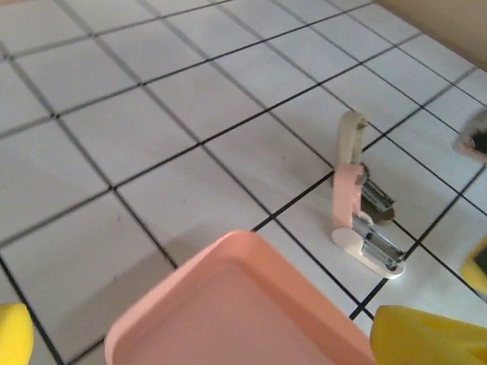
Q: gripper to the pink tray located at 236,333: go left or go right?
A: right
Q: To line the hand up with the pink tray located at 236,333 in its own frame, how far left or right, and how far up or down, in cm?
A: 2.6 to the right; 13.2 down
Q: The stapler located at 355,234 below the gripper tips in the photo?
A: No
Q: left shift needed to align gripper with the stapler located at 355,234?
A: No
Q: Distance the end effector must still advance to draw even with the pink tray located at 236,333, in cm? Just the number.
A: 11.6
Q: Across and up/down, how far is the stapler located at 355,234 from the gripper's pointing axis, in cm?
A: 12.8 to the right; 9.3 down
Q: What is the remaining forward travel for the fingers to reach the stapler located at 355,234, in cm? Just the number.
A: 18.3
